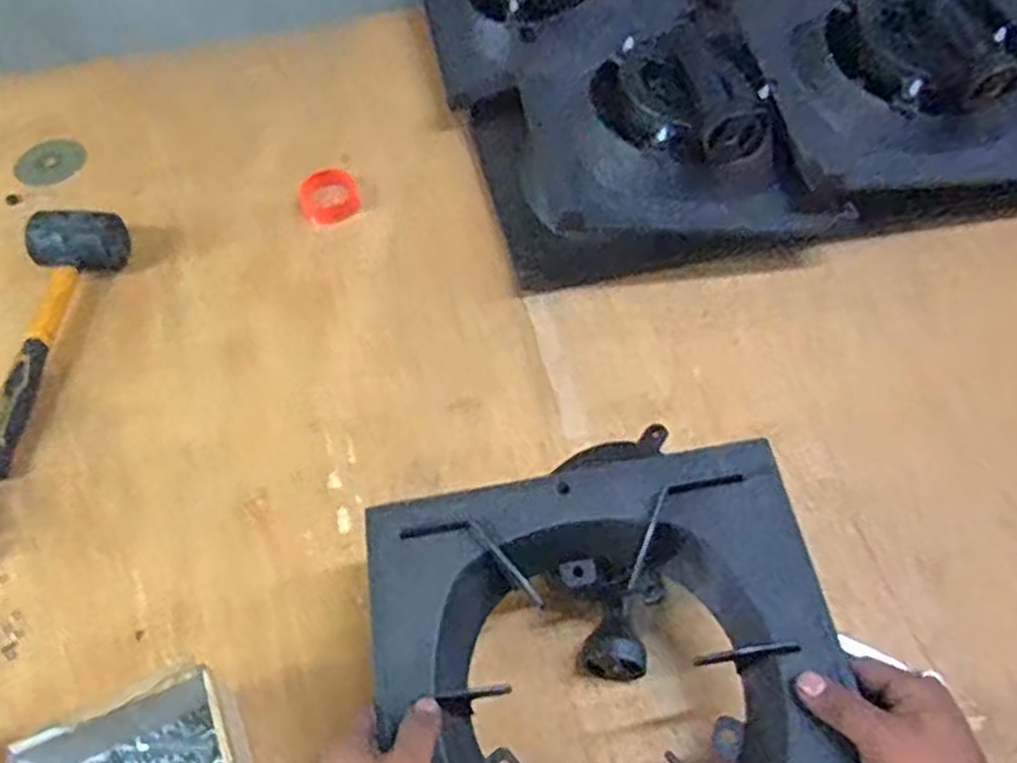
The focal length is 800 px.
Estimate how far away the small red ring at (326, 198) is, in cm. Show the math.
Endpoints: (297, 200), (362, 200)
Real span ~ 7.7 cm
Apparent span = 362 - 297 = 65 px
Distance from the camera = focal length * real span / apparent span = 800 * 7.7 / 65 = 94.8 cm
